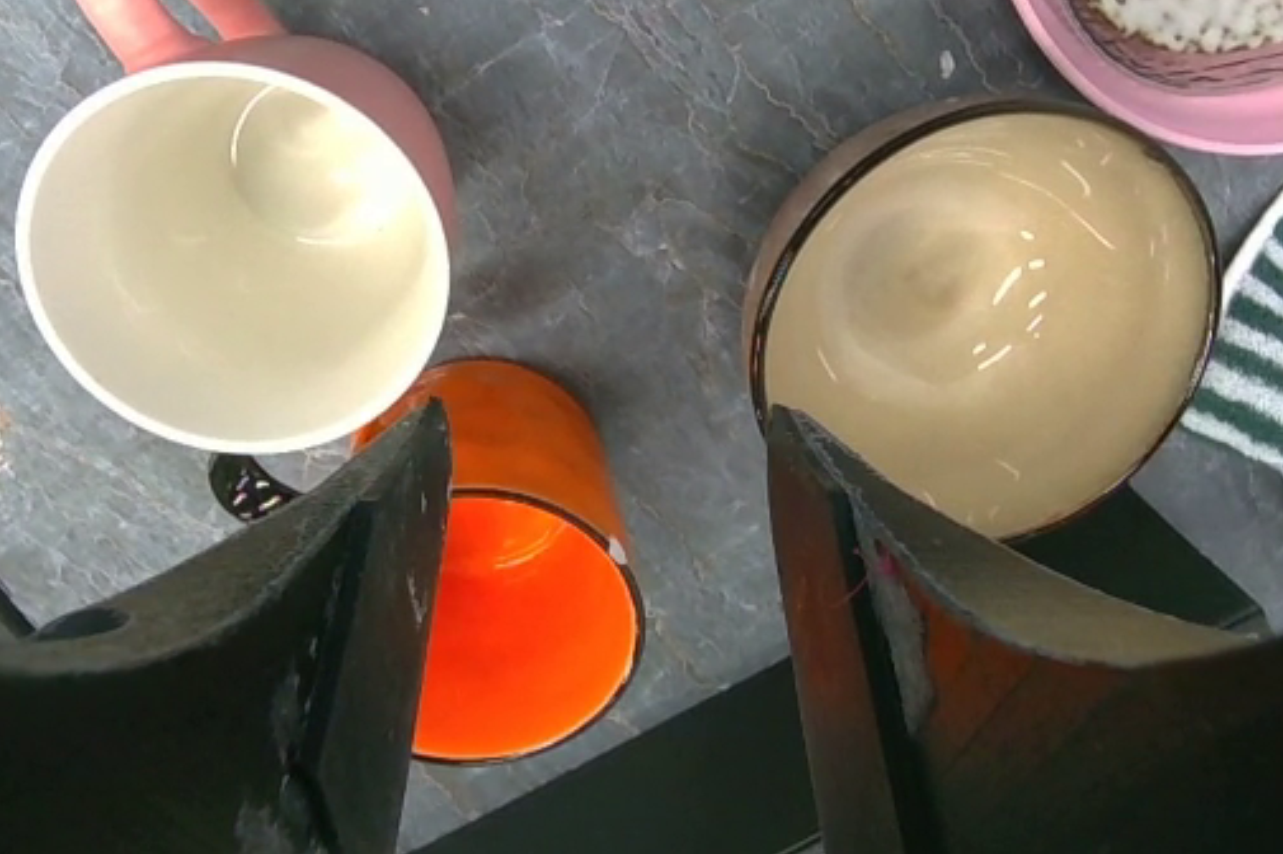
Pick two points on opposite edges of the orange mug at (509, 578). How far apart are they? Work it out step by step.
Actual size ≈ 11.3 cm
Edge pixels: (468, 361), (542, 748)
Apparent size = √((542 - 468)² + (748 - 361)²) = 394 px
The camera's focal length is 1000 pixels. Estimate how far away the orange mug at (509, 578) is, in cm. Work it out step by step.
Depth = focal length × actual size / apparent size = 1000 × 11.3 / 394 = 28.7 cm
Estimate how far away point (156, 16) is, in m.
0.19
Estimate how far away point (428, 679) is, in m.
0.28
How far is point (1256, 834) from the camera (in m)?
0.04
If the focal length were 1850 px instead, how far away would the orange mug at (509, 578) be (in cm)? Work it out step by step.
Depth = focal length × actual size / apparent size = 1850 × 11.3 / 394 = 53.1 cm
